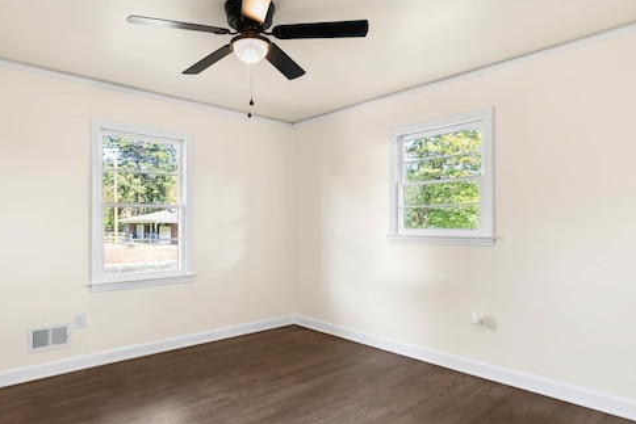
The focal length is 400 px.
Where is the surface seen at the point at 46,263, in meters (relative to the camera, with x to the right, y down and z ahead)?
(-2.39, 0.45, 3.34)

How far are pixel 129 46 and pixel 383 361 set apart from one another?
11.7 feet

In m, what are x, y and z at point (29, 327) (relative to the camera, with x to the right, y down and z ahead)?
(-2.47, 0.99, 3.21)

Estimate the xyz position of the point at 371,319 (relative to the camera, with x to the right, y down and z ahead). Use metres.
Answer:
(0.57, 1.20, 4.50)

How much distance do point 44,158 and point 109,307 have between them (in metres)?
1.50

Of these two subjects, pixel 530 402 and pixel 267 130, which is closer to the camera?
pixel 530 402

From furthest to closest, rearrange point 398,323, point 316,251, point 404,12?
point 316,251 → point 398,323 → point 404,12

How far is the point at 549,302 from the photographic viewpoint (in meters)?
3.31

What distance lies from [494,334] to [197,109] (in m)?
3.71

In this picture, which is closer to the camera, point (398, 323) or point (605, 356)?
point (605, 356)

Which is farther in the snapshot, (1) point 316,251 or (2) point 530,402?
(1) point 316,251

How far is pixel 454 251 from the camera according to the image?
12.7 ft

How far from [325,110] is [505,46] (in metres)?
2.12

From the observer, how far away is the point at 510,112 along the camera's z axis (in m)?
3.57

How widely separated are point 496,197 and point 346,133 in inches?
73.9

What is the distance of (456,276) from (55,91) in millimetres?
3991

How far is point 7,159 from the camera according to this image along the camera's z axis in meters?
3.15

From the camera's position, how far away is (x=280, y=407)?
9.49 feet

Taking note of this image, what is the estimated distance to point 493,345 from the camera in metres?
3.59

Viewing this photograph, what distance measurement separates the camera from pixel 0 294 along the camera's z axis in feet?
10.1

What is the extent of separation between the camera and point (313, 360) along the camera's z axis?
394 centimetres

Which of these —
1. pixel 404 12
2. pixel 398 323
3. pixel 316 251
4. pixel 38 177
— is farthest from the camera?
pixel 316 251

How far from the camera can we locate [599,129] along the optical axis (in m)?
3.14
